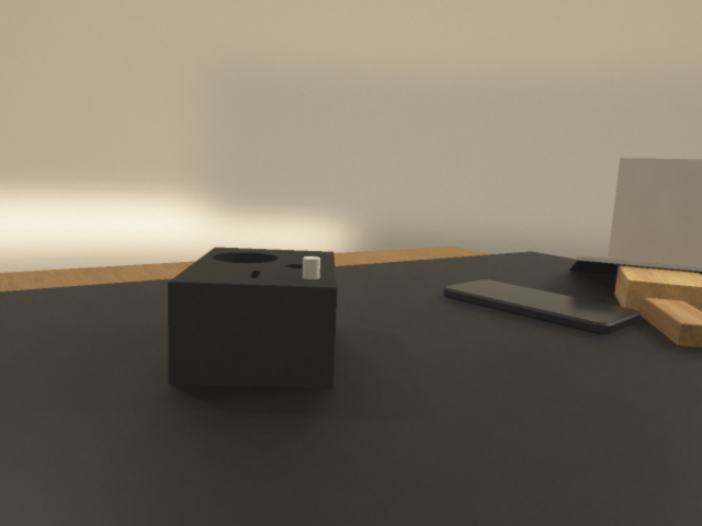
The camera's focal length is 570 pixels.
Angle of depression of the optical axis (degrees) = 10
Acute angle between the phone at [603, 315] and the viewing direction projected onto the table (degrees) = 44
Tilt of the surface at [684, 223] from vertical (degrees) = 0
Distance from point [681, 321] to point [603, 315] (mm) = 53
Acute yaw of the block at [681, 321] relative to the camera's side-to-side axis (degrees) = 80
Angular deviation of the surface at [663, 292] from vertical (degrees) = 0
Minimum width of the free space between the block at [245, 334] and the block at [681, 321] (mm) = 232
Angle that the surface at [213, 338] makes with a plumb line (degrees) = 0
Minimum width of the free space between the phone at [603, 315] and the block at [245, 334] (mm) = 139
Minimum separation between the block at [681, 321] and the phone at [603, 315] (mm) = 6
